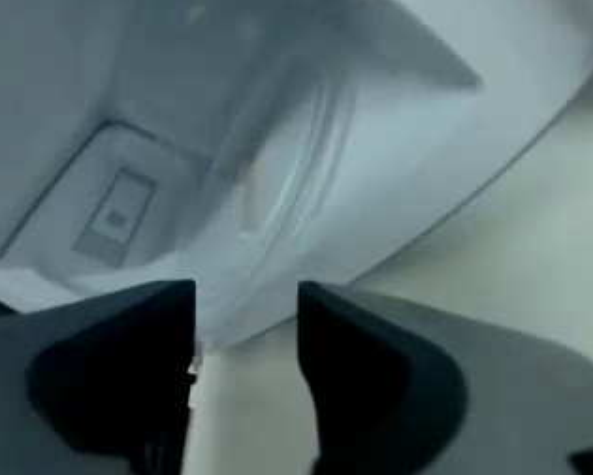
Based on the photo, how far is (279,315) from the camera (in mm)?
168

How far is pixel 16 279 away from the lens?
0.18 m

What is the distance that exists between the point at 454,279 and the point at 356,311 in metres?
0.05

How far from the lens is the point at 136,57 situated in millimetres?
257

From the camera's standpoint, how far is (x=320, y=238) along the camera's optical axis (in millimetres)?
119

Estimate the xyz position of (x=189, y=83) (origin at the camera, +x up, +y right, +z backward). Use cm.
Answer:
(18.6, -13.1, -29.7)

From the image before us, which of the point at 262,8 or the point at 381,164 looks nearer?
the point at 381,164

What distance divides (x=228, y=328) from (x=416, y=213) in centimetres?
14.5

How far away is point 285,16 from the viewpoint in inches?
9.38

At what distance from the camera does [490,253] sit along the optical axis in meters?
0.10

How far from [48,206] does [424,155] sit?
322 millimetres

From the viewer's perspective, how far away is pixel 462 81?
0.07m

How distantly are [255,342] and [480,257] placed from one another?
0.16 m

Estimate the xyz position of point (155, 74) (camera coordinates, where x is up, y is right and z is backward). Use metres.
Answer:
(0.195, -0.174, -0.280)

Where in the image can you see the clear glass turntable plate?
[283,149]

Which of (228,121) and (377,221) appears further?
(228,121)

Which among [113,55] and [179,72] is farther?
[179,72]

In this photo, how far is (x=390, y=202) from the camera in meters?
0.10
